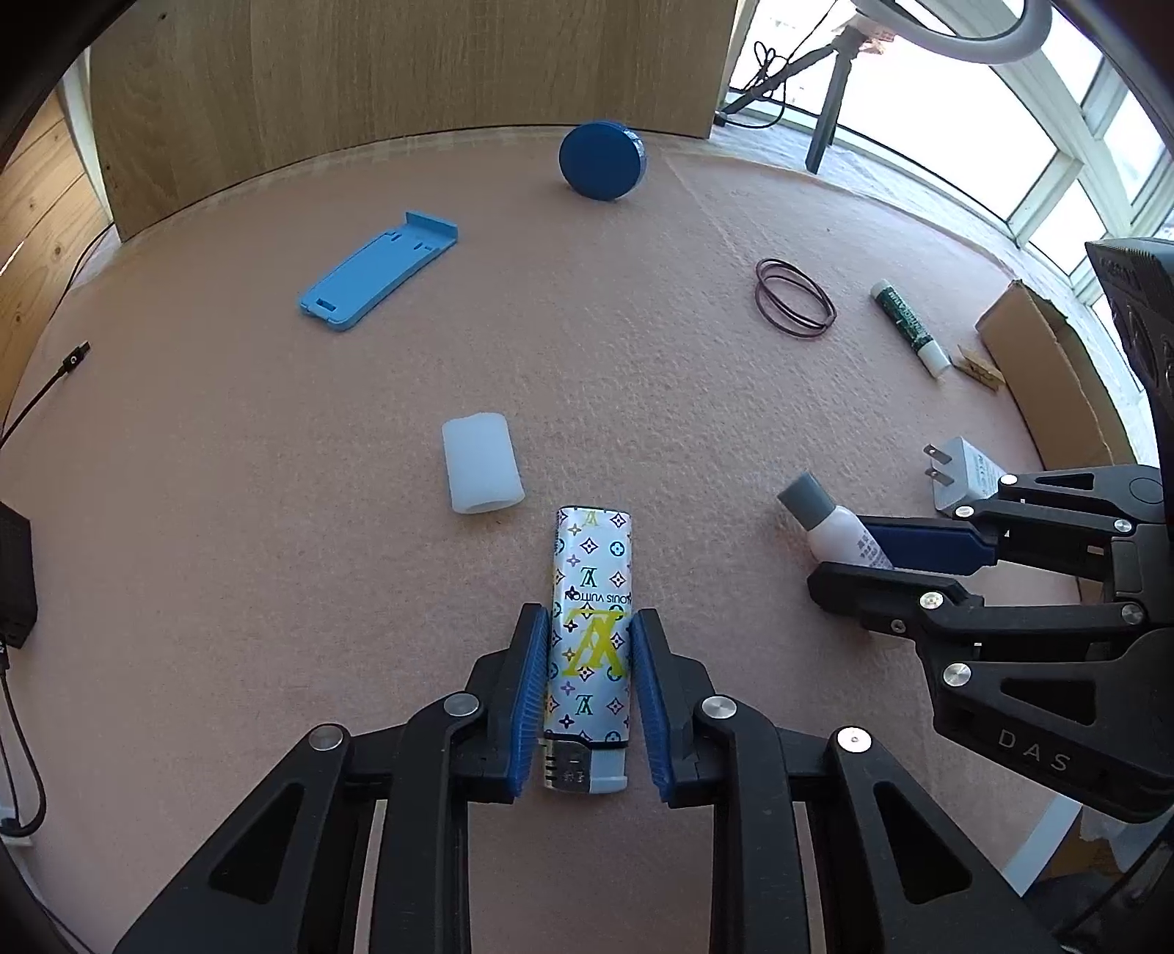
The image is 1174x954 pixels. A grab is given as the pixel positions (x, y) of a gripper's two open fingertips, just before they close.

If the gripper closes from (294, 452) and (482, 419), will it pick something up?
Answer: No

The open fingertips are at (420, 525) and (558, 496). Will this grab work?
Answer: No

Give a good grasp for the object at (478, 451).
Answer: [[416, 481], [549, 459]]

